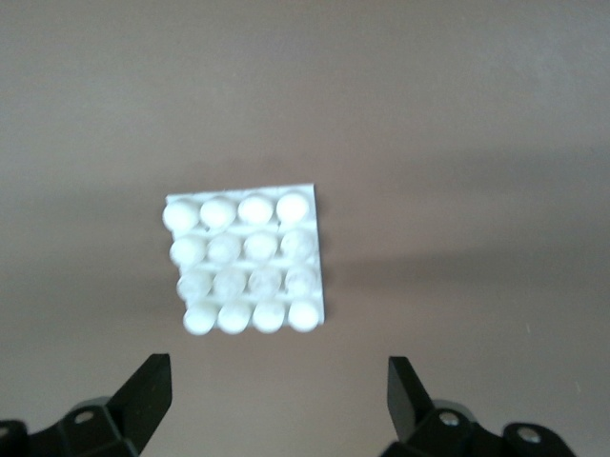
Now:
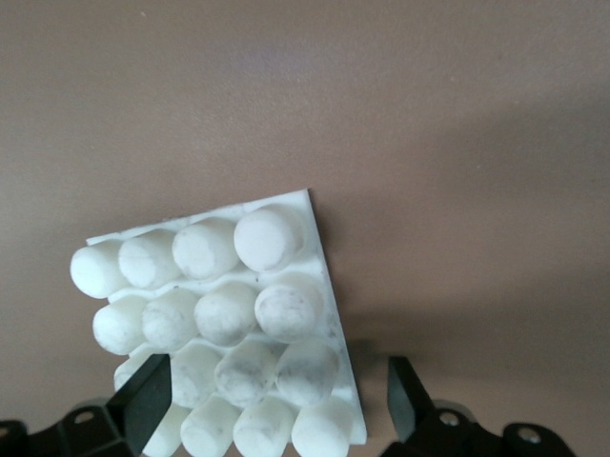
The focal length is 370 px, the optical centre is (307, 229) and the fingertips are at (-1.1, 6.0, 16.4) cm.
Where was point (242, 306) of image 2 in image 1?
[272, 243]
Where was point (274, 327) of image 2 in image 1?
[291, 254]
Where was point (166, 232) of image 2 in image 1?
[228, 198]
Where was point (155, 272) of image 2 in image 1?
[226, 220]
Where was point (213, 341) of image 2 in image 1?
[254, 260]
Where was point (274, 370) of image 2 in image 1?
[282, 280]
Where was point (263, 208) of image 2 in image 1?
[294, 191]
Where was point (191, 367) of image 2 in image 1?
[235, 276]
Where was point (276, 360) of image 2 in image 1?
[281, 276]
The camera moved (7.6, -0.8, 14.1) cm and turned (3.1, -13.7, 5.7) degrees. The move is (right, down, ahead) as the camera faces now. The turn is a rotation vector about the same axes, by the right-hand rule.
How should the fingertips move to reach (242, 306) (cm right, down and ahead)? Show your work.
In image 1: (272, 243)
Lens distortion: small
Corrected for the turn = (272, 243) rotated by (-3.1, 13.7, -5.7) degrees = (363, 262)
Parallax in x = 363 − 242 = 121 px
Pixels from centre = 363 − 307 = 56 px
Depth = (focal length × move right − pixels from centre × move ahead) / parallax = (370 × 7.6 − 56 × 14.1) / 121 = (2812 − 789.6) / 121 = 2022.4 / 121 = 16.7 cm
Right of the camera = (x − centre x) × depth / focal length = (242 − 307) × 16.7 / 370 = -2.9 cm
Down from the camera = (y − centre y) × depth / focal length = (306 − 229) × 16.7 / 370 = 3.5 cm
Offset = (right, down, depth) − fingertips = (-2.9, 3.5, 16.7) − (-1.1, 6.0, 16.4) = (-1.8, -2.5, 0.3) cm
If I closed now, would that point be between the fingertips? no
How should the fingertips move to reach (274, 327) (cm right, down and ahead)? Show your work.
In image 1: (291, 254)
Lens distortion: small
Corrected for the turn = (291, 254) rotated by (-3.1, 13.7, -5.7) degrees = (384, 272)
Parallax in x = 384 − 274 = 110 px
Pixels from centre = 384 − 307 = 77 px
Depth = (focal length × move right − pixels from centre × move ahead) / parallax = (370 × 7.6 − 77 × 14.1) / 110 = (2812 − 1085.7) / 110 = 1726.3 / 110 = 15.7 cm
Right of the camera = (x − centre x) × depth / focal length = (274 − 307) × 15.7 / 370 = -1.4 cm
Down from the camera = (y − centre y) × depth / focal length = (327 − 229) × 15.7 / 370 = 4.2 cm
Offset = (right, down, depth) − fingertips = (-1.4, 4.2, 15.7) − (-1.1, 6.0, 16.4) = (-0.3, -1.8, -0.7) cm
If I closed now, would that point be between the fingertips? no
